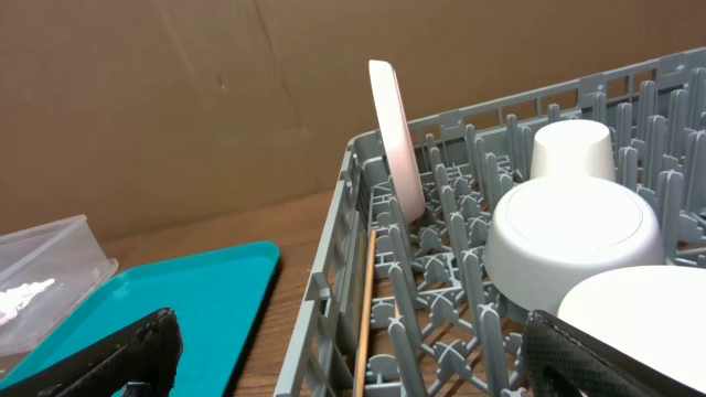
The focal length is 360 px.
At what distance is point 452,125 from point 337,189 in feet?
0.760

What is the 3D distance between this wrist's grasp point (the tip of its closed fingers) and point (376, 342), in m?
0.232

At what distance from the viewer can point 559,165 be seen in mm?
302

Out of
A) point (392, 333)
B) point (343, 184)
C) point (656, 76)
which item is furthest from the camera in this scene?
point (656, 76)

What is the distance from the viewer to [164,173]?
671 mm

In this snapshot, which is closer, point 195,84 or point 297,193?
point 195,84

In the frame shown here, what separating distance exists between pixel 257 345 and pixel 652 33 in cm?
66.1

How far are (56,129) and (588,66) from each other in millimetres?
902

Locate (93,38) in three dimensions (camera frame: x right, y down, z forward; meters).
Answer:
(-0.409, -0.254, 0.564)

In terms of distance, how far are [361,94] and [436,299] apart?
376 millimetres

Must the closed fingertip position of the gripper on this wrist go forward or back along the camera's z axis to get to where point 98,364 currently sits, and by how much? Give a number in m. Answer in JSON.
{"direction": "back", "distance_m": 0.029}

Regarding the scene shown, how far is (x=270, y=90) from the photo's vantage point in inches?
22.83

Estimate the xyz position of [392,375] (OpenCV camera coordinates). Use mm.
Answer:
(32, 133, 266)

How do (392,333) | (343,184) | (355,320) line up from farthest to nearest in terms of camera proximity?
(343,184) → (355,320) → (392,333)

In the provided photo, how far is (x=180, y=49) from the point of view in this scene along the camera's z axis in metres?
0.560

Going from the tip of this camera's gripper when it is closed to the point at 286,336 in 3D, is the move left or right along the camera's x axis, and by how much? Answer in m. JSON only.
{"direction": "left", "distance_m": 0.063}

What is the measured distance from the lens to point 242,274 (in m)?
0.479

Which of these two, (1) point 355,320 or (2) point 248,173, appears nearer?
(1) point 355,320

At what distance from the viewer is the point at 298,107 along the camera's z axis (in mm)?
589

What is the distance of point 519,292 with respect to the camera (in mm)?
244

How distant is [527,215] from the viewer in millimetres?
253

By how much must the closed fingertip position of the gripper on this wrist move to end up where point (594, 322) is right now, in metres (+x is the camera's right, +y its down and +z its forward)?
(0.113, 0.023, 0.068)

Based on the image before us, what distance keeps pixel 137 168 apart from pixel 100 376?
0.707 metres

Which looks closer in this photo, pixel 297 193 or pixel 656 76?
pixel 656 76

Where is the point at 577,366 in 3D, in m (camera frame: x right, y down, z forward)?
(0.047, 0.035, 0.073)

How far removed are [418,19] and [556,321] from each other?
523mm

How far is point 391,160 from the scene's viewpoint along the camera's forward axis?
32.2 centimetres
